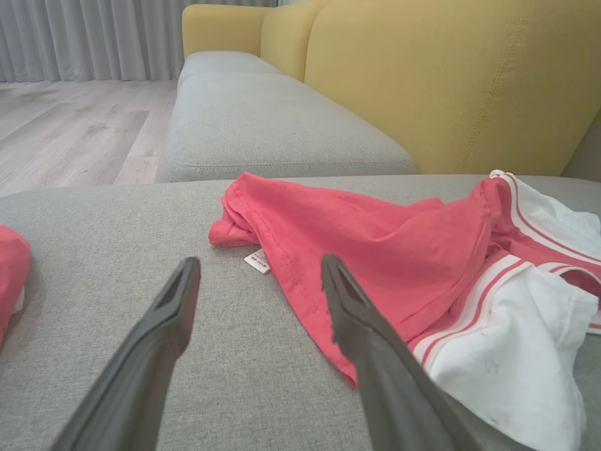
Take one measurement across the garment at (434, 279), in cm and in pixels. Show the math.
Real size ≈ 29.3 cm
Edges: (223, 205), (585, 333)
Size in pixels = √((585 − 223)² + (333 − 205)²) = 384 px
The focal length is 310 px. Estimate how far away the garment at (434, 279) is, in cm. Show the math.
Distance from the camera = focal length × real size ÷ size in pixels = 310 × 29.3 ÷ 384 = 23.7 cm
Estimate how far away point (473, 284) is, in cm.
22.1
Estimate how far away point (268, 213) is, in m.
0.286
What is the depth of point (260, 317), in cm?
22.5
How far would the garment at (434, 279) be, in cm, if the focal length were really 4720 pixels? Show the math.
Distance from the camera = focal length × real size ÷ size in pixels = 4720 × 29.3 ÷ 384 = 360.1 cm
